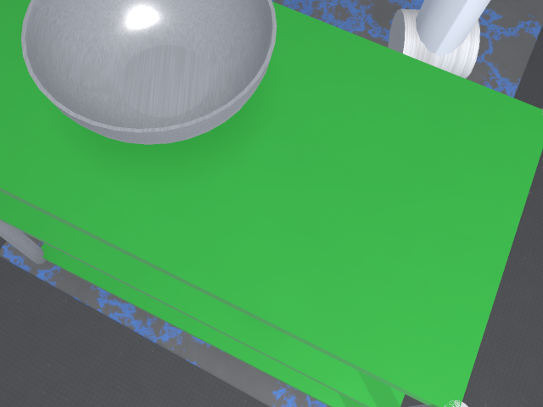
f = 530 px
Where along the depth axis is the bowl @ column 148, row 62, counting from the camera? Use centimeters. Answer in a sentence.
The depth is 47.1 centimetres.
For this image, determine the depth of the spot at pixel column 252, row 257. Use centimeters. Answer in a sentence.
It's roughly 40.7 centimetres from the lens.
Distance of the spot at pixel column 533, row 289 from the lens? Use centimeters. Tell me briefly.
Approximately 169.4 centimetres.
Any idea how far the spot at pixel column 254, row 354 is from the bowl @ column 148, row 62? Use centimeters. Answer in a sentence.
It's about 41.8 centimetres.
